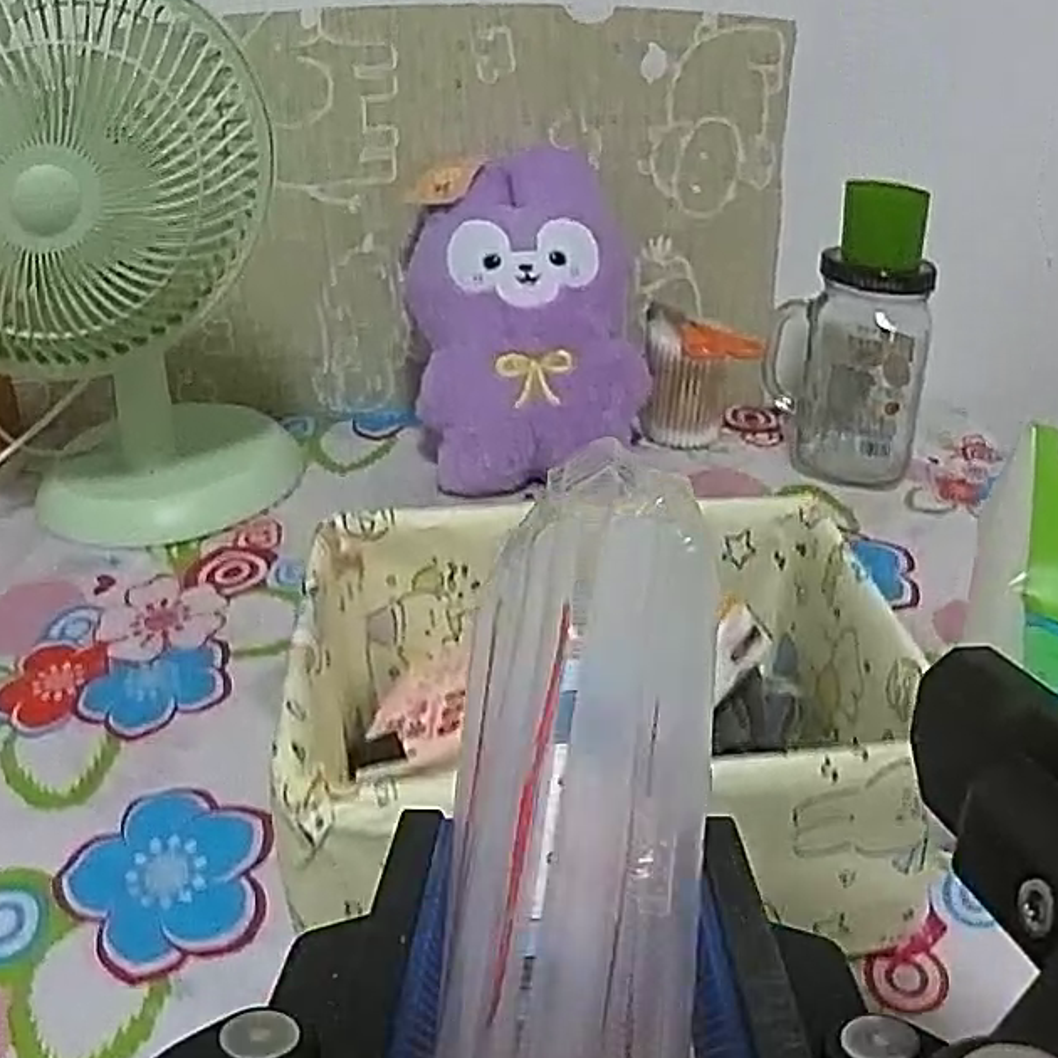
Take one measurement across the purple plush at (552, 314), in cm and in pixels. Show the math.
Actual span: about 12.3 cm
Edge pixels: (422, 333), (625, 304)
Apparent span = sqrt((625 - 422)^2 + (333 - 304)^2) = 205 px
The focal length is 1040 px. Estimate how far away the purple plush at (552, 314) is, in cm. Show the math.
Depth = focal length * actual span / apparent span = 1040 * 12.3 / 205 = 62.4 cm
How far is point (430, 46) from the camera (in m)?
0.603
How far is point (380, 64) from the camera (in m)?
0.606
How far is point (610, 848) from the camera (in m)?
0.101
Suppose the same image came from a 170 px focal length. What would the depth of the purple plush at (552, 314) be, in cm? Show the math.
Depth = focal length * actual span / apparent span = 170 * 12.3 / 205 = 10.2 cm
